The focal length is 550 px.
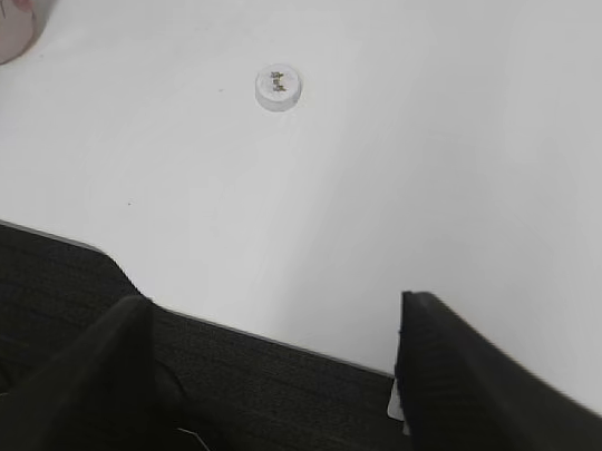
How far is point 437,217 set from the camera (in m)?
0.331

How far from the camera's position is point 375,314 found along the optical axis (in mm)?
314

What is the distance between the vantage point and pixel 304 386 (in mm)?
1113

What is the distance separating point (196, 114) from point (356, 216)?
0.409 ft

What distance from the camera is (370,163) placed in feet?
1.125

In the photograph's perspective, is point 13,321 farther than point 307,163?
Yes

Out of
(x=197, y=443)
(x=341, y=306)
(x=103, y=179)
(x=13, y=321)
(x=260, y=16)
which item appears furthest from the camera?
(x=13, y=321)

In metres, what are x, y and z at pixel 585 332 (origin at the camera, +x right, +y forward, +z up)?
(0.156, 0.309, -0.059)

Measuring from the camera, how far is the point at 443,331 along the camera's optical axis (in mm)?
99

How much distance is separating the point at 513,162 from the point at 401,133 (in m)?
0.069

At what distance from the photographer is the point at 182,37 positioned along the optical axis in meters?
0.375

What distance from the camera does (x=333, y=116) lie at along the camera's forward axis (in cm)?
35.4

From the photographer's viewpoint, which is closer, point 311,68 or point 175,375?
point 311,68

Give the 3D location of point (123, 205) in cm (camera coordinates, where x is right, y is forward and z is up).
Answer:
(-11.1, 33.7, 1.2)

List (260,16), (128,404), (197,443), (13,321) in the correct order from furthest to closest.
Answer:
(13,321)
(197,443)
(260,16)
(128,404)

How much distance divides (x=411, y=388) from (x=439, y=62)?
0.297 m

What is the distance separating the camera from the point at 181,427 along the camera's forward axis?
1093 mm

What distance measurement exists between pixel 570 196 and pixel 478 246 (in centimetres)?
6.4

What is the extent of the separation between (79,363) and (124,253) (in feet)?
0.822

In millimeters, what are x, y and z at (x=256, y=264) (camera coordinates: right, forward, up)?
(-26, 324, -23)

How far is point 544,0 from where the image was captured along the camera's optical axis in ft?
1.238

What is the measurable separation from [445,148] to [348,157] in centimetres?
6.0

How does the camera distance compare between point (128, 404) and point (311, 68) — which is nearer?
point (128, 404)
